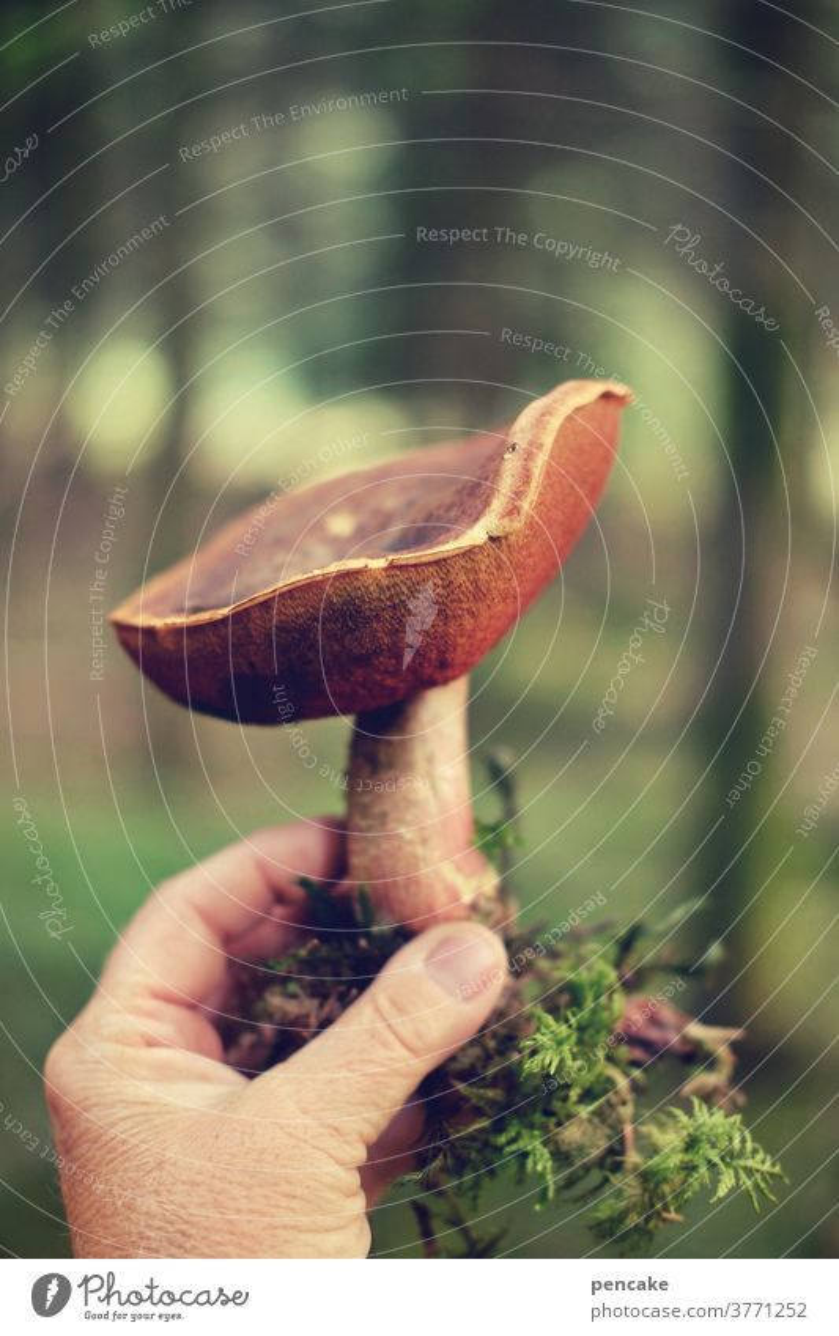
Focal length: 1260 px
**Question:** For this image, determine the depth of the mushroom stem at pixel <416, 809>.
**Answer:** The z-distance from the camera to the mushroom stem at pixel <416, 809> is 30.8 centimetres.

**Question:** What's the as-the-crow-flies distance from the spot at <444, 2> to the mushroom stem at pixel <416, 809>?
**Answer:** The 3D distance between the spot at <444, 2> and the mushroom stem at pixel <416, 809> comes to 31.2 centimetres.

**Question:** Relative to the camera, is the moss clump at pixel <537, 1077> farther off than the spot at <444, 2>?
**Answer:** Nope

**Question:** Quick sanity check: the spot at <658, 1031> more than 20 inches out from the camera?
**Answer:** Nope

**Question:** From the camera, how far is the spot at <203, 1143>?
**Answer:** In this image, the depth of the spot at <203, 1143> is roughly 30.1 centimetres.

